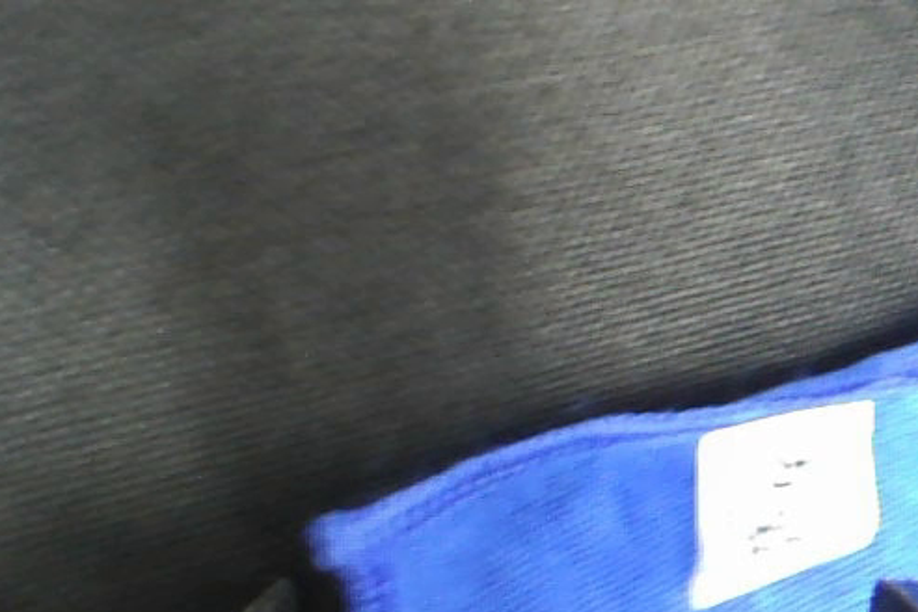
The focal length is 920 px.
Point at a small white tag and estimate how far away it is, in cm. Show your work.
Location: (786, 503)
Opposite edges: (763, 419), (797, 574)
Span in the image = √((797 − 763)² + (574 − 419)²) = 159 px
Real span ≈ 2.5 cm
Distance from the camera = focal length × real span / span in the image = 920 × 2.5 / 159 = 14.5 cm
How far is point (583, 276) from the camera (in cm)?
13.3
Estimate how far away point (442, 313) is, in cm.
12.8
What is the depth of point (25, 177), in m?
0.113
